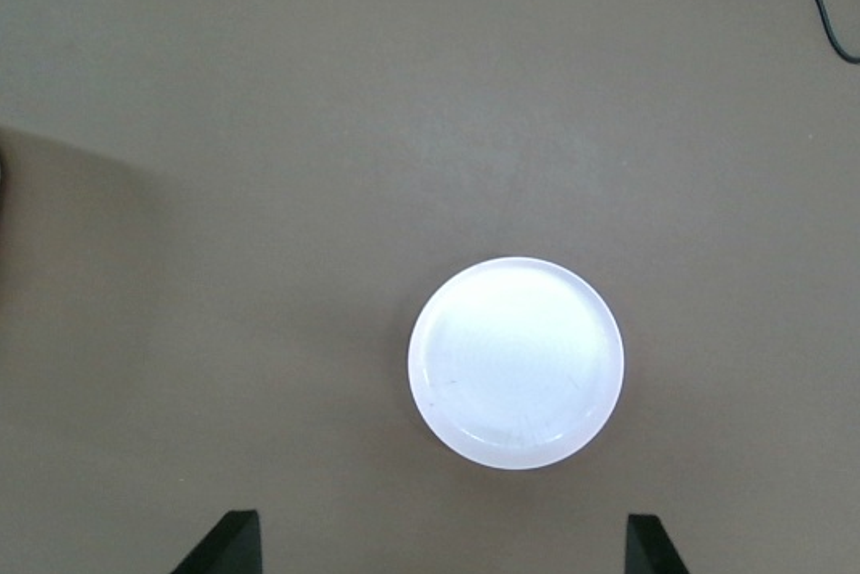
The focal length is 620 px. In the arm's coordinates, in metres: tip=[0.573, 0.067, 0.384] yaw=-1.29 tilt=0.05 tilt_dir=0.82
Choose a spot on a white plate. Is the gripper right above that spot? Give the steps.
White plate: pixel (516, 344)
Where the gripper would land: (485, 339)
Gap right in the picture ≈ 0.026 m
Gap up in the picture ≈ -0.006 m
Picture right, in the arm's axes = (cos(yaw), sin(yaw)) = (cos(-1.29), sin(-1.29)) = (0.277, -0.961)
Picture up, in the arm's axes = (-sin(yaw), cos(yaw)) = (0.961, 0.277)
Move = gap right × picture right + gap up × picture up = 0.026 × (0.277, -0.961) + (-0.006) × (0.961, 0.277) = (0.001, -0.027) m
Goal = tip + move = (0.573, 0.067) + (0.001, -0.027) = (0.574, 0.040) m
Length of the move = √(0.001² + (-0.027)²) = 0.027 m
Lined up (within 0.02 m)? 0.027 ≥ 0.02, so no
